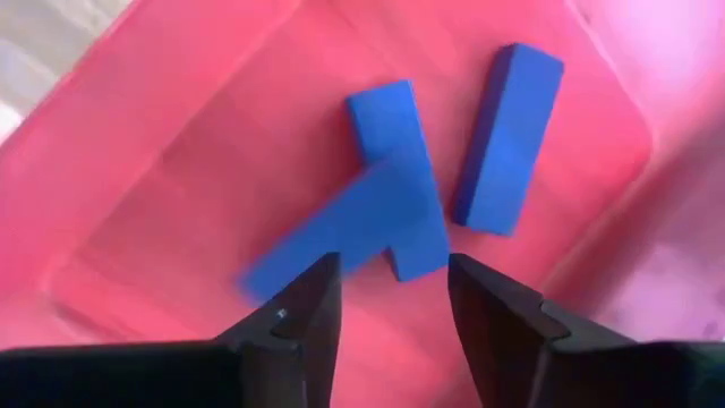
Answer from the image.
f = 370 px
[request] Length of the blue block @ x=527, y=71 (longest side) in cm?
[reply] 7.1 cm.
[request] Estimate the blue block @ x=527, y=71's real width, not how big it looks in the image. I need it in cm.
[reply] 2.6 cm.
